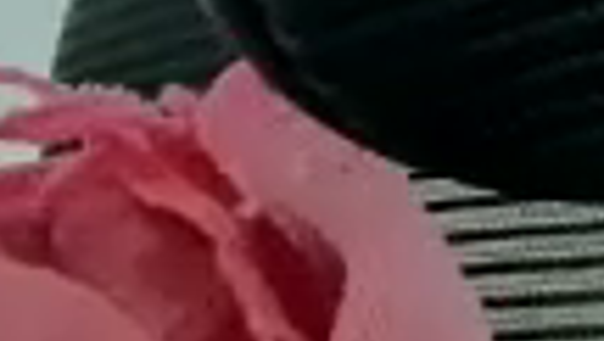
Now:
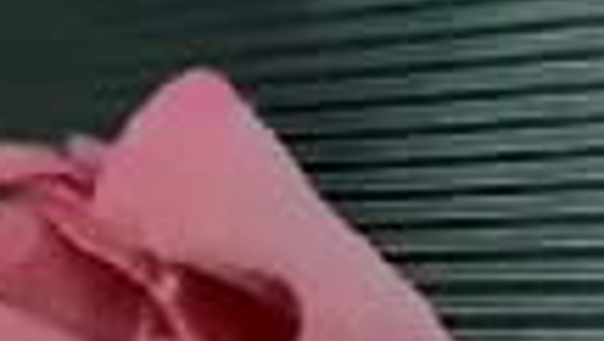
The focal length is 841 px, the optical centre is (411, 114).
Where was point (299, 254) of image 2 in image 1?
moved
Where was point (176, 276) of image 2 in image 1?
moved
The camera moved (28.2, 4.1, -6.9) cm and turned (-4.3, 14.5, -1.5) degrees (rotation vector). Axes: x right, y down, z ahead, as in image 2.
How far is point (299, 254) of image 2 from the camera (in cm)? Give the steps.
Match in image 1: it moved, so can't triangulate
Depth ≈ 9.8 cm
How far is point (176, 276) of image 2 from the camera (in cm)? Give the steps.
Match in image 1: it moved, so can't triangulate
Depth ≈ 10.3 cm
